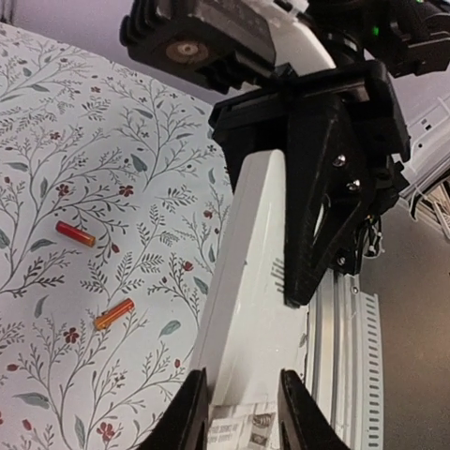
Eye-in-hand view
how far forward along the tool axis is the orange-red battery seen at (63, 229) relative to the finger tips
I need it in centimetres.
About 19.3 cm.
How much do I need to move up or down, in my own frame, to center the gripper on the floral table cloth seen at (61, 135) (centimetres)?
I'd say 3.6 cm up.
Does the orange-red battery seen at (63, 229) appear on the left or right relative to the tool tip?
The orange-red battery seen at (63, 229)? left.
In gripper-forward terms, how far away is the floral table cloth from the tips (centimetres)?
Approx. 30.7 cm.
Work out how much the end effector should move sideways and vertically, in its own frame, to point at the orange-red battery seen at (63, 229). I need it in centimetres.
It's 18.1 cm left and 4.1 cm down.
